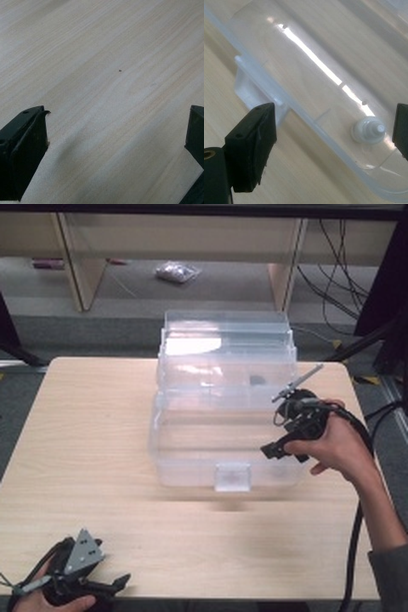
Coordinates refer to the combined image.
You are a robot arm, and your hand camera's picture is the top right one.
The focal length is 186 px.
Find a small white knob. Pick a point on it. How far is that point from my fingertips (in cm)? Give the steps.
Where the fingertips would meet: at (332, 112), depth: about 11.2 cm
Small white knob: at (367, 130), depth: about 24.8 cm
Forward = object depth - fingertip depth = 24.8 - 11.2 = 13.6 cm
Right of the fingertips: about 5.8 cm
Down from the fingertips: about 3.2 cm
Straight-line distance = sqrt(forward^2 + right^2 + down^2) = sqrt(13.6^2 + 5.8^2 + 3.2^2) = 15.1 cm
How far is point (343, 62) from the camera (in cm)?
26.5
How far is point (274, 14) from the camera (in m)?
0.281
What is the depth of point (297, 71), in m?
0.265
